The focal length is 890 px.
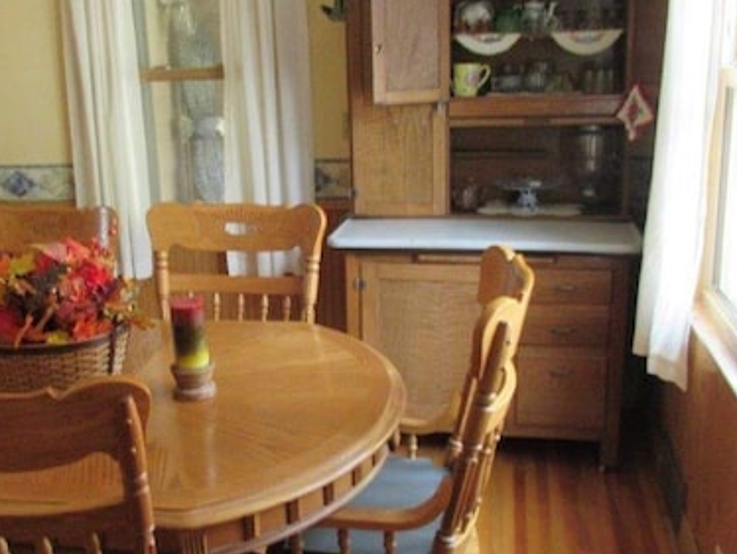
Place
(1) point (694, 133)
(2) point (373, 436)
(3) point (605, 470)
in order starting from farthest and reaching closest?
(3) point (605, 470) > (1) point (694, 133) > (2) point (373, 436)

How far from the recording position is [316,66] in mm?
3546

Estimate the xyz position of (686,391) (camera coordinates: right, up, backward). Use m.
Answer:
(0.91, -0.33, -2.61)

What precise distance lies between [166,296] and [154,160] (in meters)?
1.42

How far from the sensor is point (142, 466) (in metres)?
1.21

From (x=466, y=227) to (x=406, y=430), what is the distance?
1345mm

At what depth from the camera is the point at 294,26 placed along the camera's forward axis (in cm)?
343

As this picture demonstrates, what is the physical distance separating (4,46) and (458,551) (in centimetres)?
304

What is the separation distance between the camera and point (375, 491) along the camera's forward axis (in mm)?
1924

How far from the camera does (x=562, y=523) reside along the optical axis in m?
2.78

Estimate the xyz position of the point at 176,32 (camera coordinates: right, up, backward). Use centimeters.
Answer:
(-80, 101, -364)

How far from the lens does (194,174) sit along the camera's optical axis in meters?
3.78

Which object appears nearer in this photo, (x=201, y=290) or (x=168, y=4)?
(x=201, y=290)

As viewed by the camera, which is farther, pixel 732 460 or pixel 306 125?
pixel 306 125

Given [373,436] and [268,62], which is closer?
[373,436]

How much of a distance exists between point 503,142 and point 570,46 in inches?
18.9

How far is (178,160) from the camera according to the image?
3791mm

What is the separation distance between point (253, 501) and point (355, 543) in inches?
16.2

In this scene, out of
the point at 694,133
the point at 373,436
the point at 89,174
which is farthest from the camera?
the point at 89,174

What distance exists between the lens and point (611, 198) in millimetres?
3422

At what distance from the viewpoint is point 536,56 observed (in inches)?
133

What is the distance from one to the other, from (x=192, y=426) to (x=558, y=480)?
176 centimetres

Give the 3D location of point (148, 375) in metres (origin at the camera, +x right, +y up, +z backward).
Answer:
(-0.48, -0.22, -1.93)
